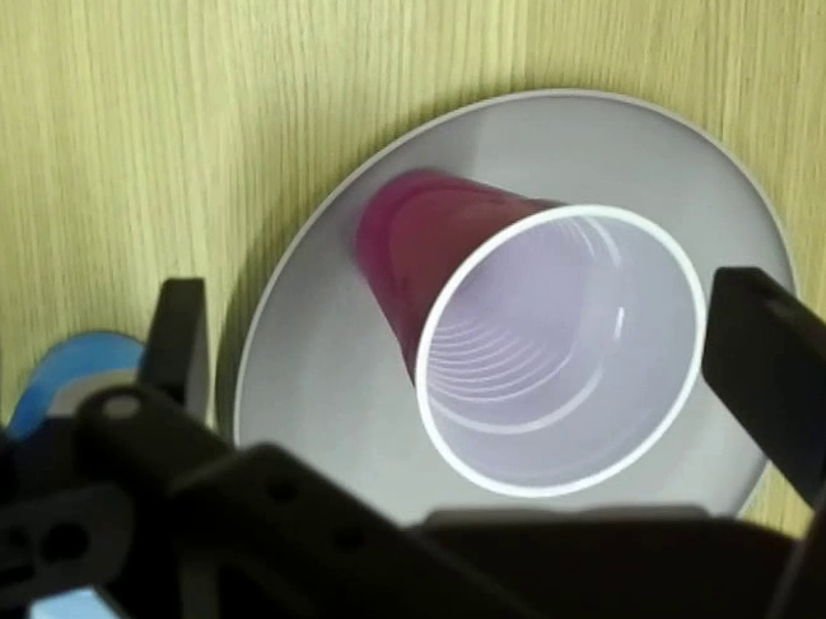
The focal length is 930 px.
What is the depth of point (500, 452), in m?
0.289
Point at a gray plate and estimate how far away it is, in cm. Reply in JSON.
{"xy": [572, 147], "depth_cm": 38.8}
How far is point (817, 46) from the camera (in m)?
0.412
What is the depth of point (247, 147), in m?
0.363
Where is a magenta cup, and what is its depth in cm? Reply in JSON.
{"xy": [537, 293], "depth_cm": 35.2}
